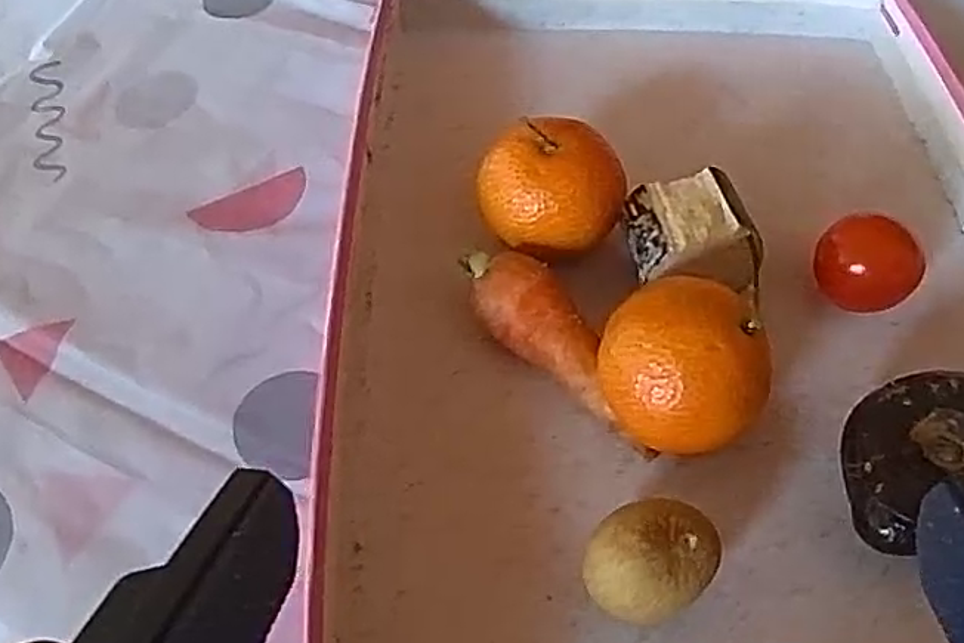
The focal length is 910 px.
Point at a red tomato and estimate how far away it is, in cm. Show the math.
Location: (868, 260)
Opposite edges: (869, 212), (869, 314)
Span in pixels = 314 - 212 = 102 px
Real span ≈ 2.8 cm
Depth = focal length · real span / span in pixels = 910 · 2.8 / 102 = 25.0 cm
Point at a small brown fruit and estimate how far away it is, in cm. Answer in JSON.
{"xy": [651, 560], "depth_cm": 17.2}
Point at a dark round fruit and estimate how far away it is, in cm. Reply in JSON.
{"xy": [942, 450], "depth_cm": 19.2}
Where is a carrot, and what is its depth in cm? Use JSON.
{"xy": [540, 327], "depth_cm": 21.8}
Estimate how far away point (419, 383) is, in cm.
22.1
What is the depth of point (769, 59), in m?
0.326
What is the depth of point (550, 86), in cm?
30.5
